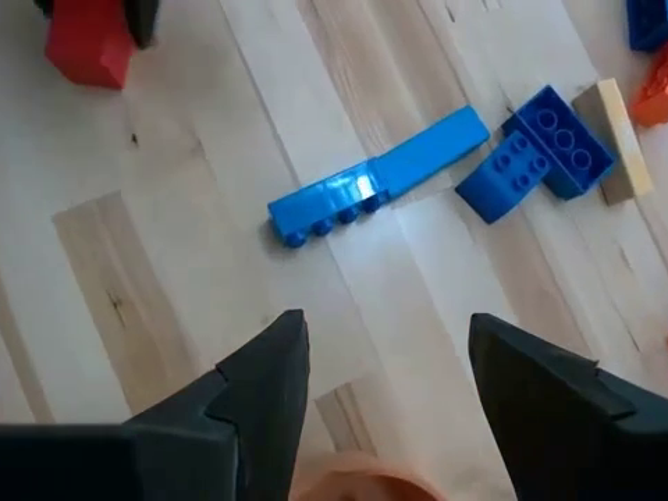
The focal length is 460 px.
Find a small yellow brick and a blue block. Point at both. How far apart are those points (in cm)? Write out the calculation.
Small yellow brick: at (599, 105), depth: about 28.1 cm
Blue block: at (546, 120), depth: about 27.9 cm
Difference in the image plane: about 3.6 cm
Depth difference = 28.1 - 27.9 = 0.2 cm
Distance = sqrt(difference in the image plane^2 + depth difference^2) = sqrt(3.6^2 + 0.2^2) = 3.6 cm
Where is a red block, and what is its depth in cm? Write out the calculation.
Position in the image: (91, 48)
Edges: (48, 44), (134, 44)
Apparent span = 134 - 48 = 86 px
Physical span: about 4.4 cm
Distance from the camera = focal length * physical span / apparent span = 460 * 4.4 / 86 = 23.5 cm
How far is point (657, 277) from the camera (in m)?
0.295
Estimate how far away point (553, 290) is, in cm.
28.4
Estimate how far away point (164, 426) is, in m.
0.058
